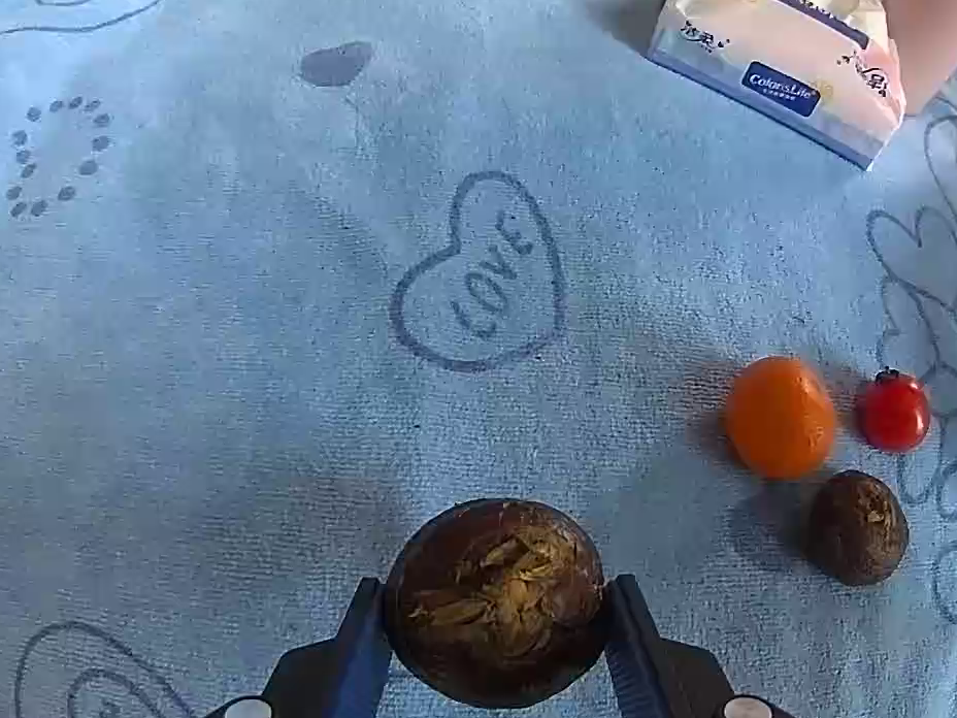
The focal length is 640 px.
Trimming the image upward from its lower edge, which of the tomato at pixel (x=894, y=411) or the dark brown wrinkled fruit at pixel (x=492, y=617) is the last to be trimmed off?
the tomato
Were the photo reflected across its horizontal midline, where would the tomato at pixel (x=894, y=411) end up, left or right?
right
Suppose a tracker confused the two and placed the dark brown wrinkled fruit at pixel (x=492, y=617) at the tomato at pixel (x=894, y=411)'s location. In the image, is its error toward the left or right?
right
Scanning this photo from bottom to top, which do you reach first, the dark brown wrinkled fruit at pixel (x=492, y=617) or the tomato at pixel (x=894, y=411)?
the dark brown wrinkled fruit
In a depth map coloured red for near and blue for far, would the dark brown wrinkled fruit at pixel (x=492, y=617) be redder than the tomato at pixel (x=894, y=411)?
yes
